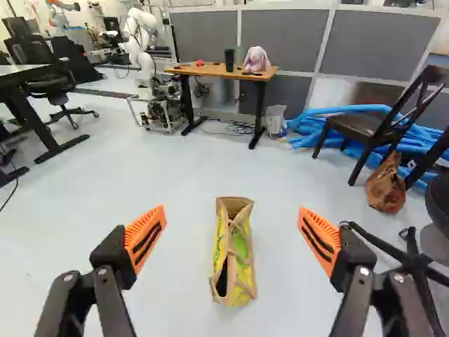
In camera coordinates, the bag located at x=384, y=186 has a depth of 1.1 m.
In the real world, the longest dimension of the bag located at x=384, y=186 is about 0.4 m.
The black cup is at a depth of 1.4 m.
